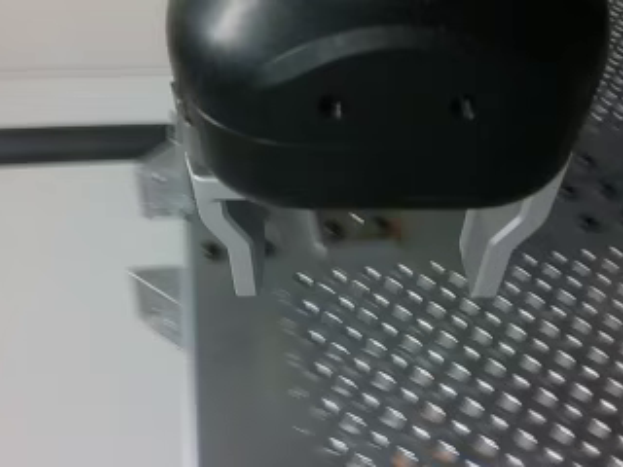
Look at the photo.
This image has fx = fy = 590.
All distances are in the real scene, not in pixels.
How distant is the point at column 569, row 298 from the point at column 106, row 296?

Looks like 27.6 cm.

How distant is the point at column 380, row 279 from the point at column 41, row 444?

Looks like 19.3 cm.

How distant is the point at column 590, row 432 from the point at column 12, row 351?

Looks like 30.1 cm.

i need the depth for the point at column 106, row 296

Approximately 36.0 cm.

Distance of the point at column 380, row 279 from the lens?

Close to 34.0 cm.

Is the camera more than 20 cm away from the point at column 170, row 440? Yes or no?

Yes

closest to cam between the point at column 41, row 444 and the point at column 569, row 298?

That's the point at column 41, row 444.

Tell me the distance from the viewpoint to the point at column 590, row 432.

28.5 cm, roughly.

